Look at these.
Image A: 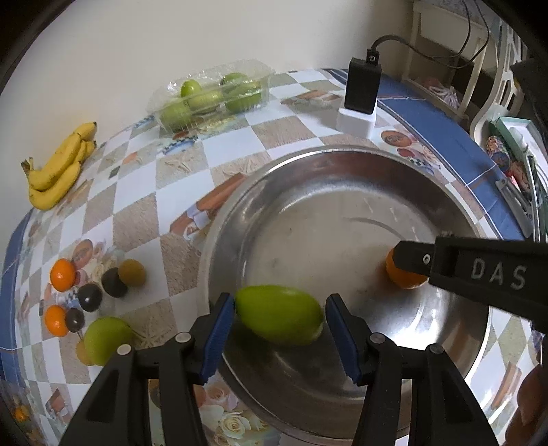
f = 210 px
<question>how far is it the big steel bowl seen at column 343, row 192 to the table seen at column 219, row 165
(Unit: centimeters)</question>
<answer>roughly 13.4cm</answer>
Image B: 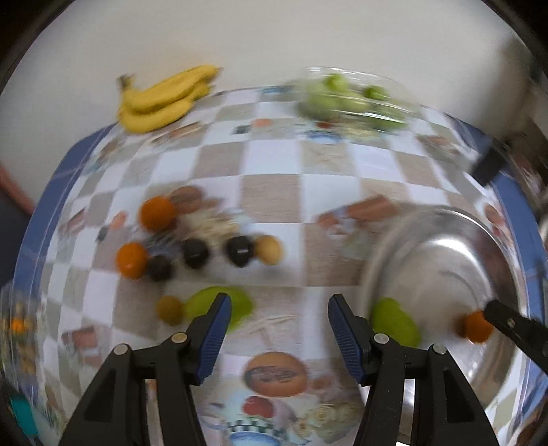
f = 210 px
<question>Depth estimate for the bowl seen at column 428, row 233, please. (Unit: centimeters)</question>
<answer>roughly 17.5cm</answer>
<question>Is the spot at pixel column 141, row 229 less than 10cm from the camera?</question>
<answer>no</answer>
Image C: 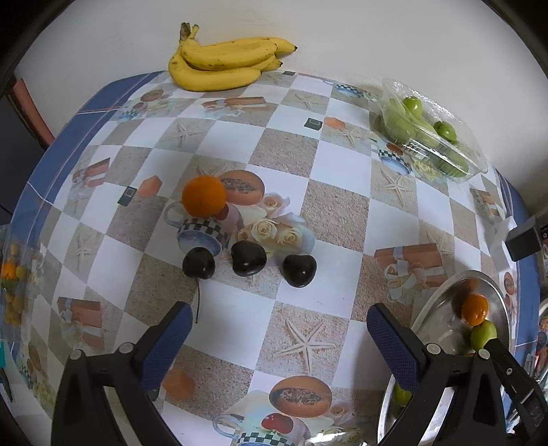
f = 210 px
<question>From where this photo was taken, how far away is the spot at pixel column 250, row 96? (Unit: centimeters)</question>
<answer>roughly 26.1cm</answer>
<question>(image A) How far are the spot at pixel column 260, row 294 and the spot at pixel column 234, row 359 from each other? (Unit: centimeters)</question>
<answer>roughly 4.5cm</answer>
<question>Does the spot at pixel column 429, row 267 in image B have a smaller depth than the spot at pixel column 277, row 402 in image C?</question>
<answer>no</answer>
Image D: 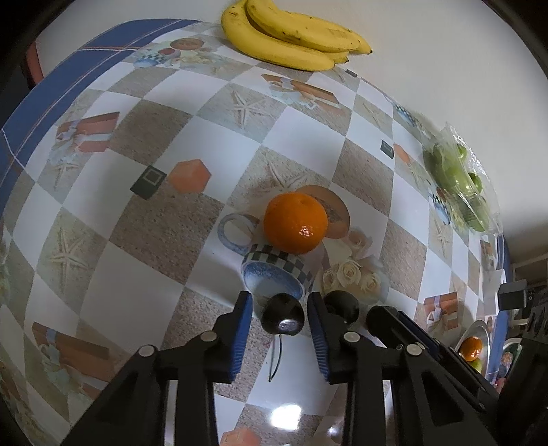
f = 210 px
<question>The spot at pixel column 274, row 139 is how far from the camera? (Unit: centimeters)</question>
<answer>roughly 16.5cm</answer>
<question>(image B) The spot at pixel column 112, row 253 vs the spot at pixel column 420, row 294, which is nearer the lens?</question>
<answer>the spot at pixel column 420, row 294</answer>
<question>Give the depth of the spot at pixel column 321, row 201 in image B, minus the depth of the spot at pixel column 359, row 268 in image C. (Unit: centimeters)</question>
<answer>3.0cm</answer>
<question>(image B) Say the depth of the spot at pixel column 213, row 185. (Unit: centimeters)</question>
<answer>roughly 22.7cm</answer>
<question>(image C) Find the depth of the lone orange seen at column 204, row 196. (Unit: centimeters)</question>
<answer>roughly 16.3cm</answer>
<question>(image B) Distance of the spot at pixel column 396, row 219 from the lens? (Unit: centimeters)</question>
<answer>roughly 19.8cm</answer>
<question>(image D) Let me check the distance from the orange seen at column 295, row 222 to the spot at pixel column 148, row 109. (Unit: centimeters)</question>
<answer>roughly 17.1cm</answer>
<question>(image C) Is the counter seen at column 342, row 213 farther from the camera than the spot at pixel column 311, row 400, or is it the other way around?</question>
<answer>the counter seen at column 342, row 213</answer>
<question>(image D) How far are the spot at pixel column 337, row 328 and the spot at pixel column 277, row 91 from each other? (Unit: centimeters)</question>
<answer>roughly 22.2cm</answer>
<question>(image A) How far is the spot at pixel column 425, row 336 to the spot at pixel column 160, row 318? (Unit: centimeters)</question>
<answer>roughly 21.7cm</answer>
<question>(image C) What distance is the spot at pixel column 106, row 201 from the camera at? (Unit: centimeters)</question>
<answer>roughly 19.1cm</answer>
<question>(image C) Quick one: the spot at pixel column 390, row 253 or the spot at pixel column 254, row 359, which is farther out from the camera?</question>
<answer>the spot at pixel column 390, row 253</answer>
